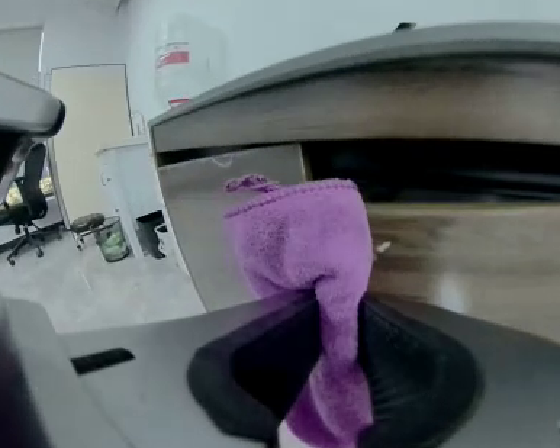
How much distance separates the camera from pixel column 388, row 241? A rough figure will do.
Approximately 0.13 m

Distance between pixel column 388, row 241 and pixel column 401, row 337 please
A rough figure will do.
Approximately 0.08 m

Say the depth of pixel column 154, row 254. A rough figure will do.
Approximately 1.52 m

How far away from the viewer does pixel column 311, row 283 sit? A rough figure will do.
Approximately 0.10 m

What is the distance between the camera and pixel column 240, row 168? A rough figure will do.
Approximately 0.26 m

